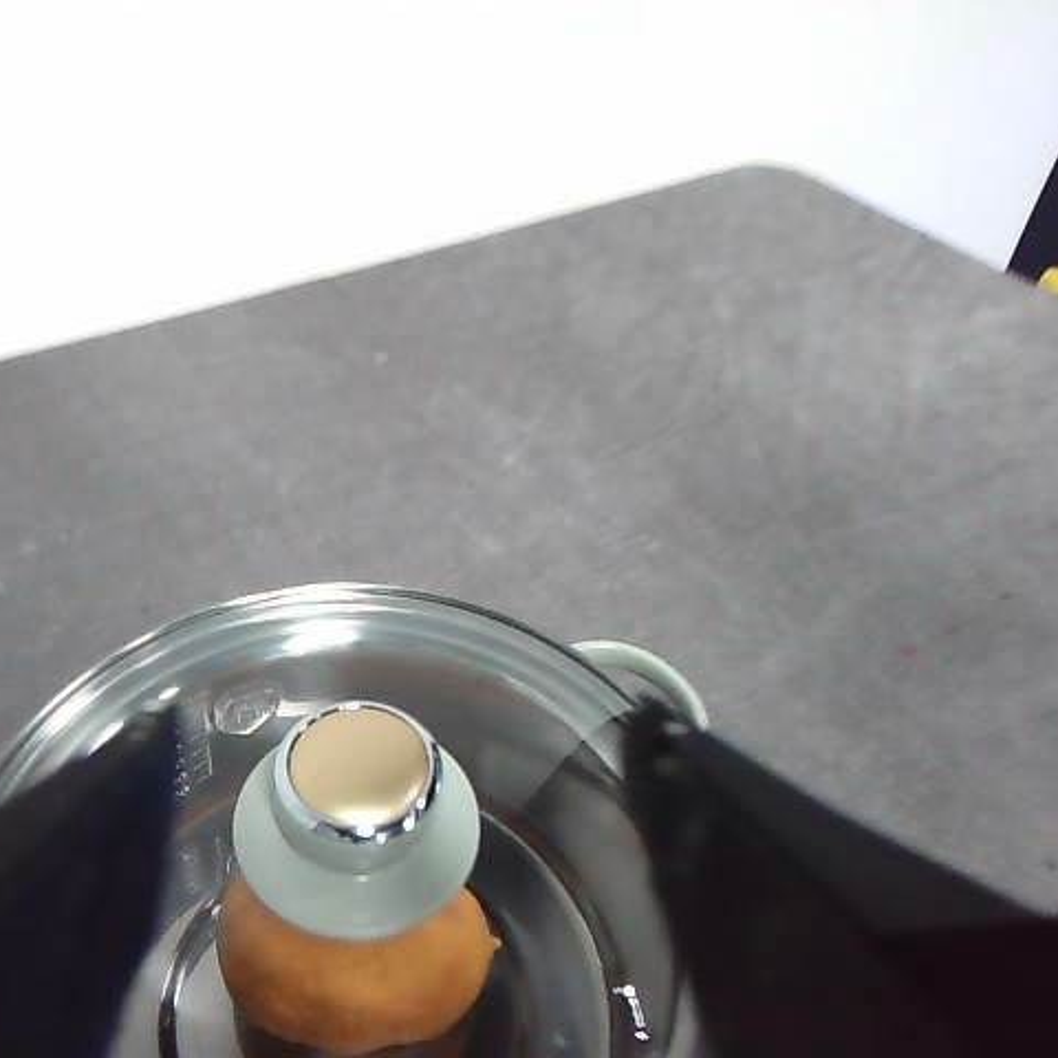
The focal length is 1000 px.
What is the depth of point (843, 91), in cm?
109.6
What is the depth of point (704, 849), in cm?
10.5
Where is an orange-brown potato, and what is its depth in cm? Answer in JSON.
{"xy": [355, 979], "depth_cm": 30.0}
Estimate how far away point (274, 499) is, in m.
0.646
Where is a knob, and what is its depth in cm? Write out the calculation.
Position in the image: (355, 805)
Edges: (273, 910), (439, 745)
Size in the image = sqrt((439 - 273)**2 + (910 - 745)**2) = 234 px
Physical size ~ 6.3 cm
Depth = focal length * physical size / size in the image = 1000 * 6.3 / 234 = 26.9 cm
